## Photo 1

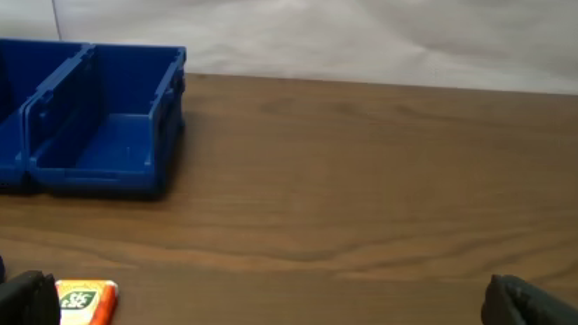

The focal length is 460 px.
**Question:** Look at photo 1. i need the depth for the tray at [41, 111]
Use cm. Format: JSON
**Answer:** {"estimate_cm": 34.8}

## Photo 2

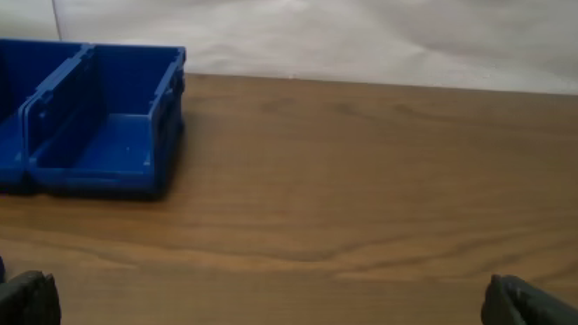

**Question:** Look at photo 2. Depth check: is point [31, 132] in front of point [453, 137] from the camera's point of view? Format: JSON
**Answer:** {"estimate": true}

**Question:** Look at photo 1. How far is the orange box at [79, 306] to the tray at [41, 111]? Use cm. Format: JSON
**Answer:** {"estimate_cm": 16.3}

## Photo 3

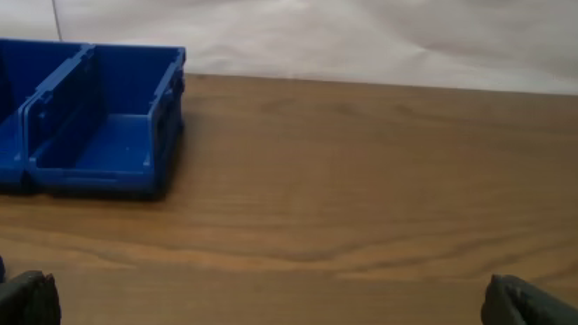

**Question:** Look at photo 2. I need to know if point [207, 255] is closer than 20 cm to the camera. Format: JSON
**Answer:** {"estimate": false}

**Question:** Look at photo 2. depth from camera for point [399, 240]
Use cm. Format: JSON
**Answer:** {"estimate_cm": 36.6}

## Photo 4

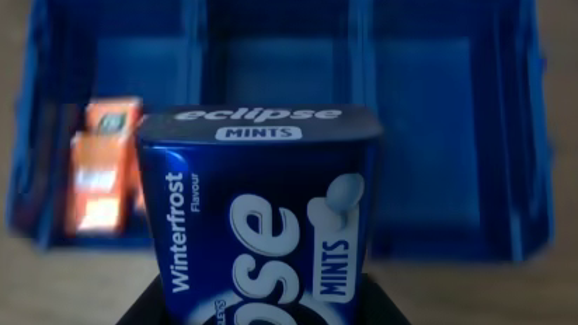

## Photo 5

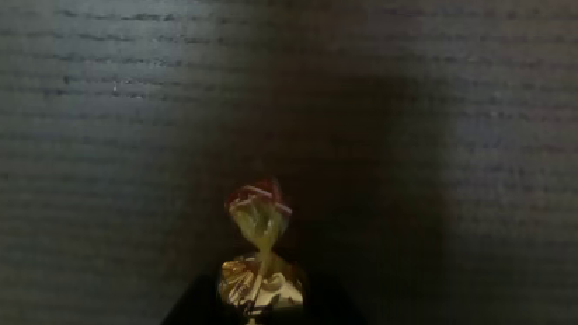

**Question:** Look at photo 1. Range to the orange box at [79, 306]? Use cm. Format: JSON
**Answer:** {"estimate_cm": 26.8}

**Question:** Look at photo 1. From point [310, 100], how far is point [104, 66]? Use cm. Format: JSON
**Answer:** {"estimate_cm": 24.1}

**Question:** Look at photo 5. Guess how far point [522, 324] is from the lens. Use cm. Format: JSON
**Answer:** {"estimate_cm": 10.2}

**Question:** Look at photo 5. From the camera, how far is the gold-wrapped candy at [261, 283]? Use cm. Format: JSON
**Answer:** {"estimate_cm": 8.7}

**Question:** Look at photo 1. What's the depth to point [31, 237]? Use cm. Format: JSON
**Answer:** {"estimate_cm": 33.7}

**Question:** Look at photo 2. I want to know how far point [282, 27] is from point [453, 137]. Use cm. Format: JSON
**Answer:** {"estimate_cm": 23.8}

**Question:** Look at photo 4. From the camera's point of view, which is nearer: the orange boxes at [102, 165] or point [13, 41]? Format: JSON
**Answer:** {"estimate": "orange boxes at [102, 165]"}

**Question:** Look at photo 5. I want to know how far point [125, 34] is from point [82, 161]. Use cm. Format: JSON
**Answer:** {"estimate_cm": 2.8}

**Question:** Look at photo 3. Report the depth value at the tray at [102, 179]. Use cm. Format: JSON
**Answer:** {"estimate_cm": 35.2}

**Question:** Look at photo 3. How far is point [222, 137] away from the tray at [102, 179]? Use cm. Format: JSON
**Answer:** {"estimate_cm": 14.8}

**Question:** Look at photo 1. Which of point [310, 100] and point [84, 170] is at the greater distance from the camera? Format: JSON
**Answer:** {"estimate": "point [310, 100]"}

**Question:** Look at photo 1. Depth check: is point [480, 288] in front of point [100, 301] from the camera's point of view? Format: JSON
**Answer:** {"estimate": false}

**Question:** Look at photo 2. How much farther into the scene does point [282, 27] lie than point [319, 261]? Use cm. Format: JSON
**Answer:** {"estimate_cm": 21.4}

